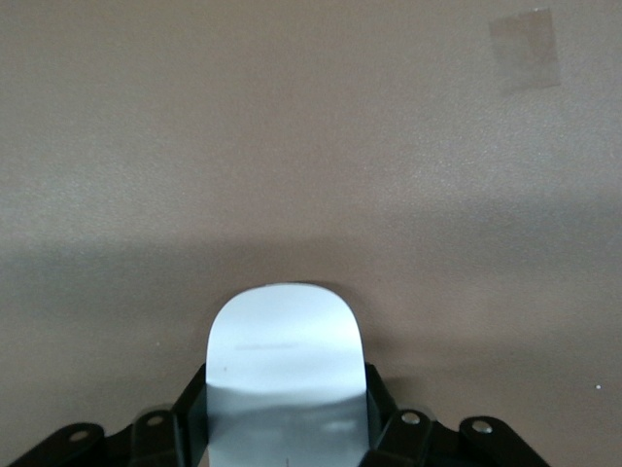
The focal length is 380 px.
How far is the mouse @ (286, 341) from where the picture was taken?
=> approx. 139 millimetres
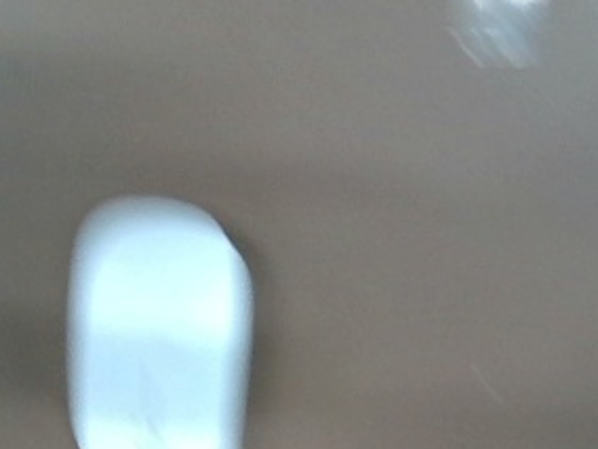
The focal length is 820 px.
How far is the mouse @ (158, 353) from where the picture was taken?
=> approx. 303 millimetres
